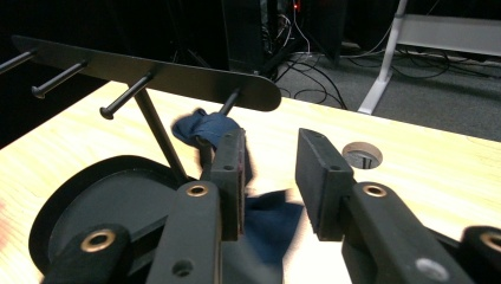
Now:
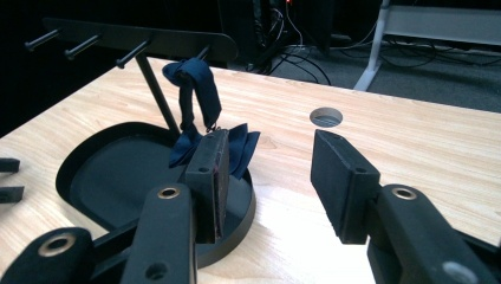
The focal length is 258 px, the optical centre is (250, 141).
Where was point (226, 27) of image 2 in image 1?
[231, 34]
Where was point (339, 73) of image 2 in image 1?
[348, 83]
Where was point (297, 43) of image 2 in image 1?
[304, 50]
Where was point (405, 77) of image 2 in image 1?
[418, 89]
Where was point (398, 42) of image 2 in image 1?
[410, 51]
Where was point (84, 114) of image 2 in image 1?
[74, 138]
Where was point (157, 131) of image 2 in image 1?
[158, 167]
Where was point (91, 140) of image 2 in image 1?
[80, 175]
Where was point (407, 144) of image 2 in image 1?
[470, 198]
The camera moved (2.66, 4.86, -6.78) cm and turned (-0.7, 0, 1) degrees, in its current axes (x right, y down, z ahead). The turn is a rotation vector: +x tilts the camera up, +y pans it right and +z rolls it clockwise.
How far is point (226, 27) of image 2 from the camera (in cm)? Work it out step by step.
Match in image 1: (231, 34)
Lens distortion: small
Corrected for the turn = (231, 34) rotated by (0.7, 0, -1) degrees = (229, 31)
Disparity in y = 31 - 27 = 4 px, too small to triangulate
Depth: about 155.0 cm
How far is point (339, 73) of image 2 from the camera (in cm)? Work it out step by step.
Match in image 1: (348, 83)
Lens distortion: small
Corrected for the turn = (348, 83) rotated by (0.7, 0, -1) degrees = (347, 78)
Disparity in x = 347 - 339 = 8 px, too small to triangulate
Depth: about 162.2 cm
